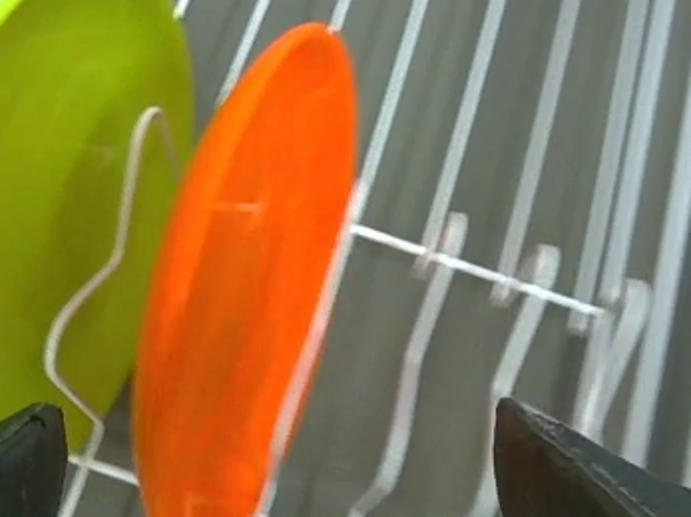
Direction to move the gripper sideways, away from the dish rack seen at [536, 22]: left.
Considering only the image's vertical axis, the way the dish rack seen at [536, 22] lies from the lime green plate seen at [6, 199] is up.
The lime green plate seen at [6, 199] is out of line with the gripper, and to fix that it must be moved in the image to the right.
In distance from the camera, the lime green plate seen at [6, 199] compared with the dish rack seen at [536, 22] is closer.
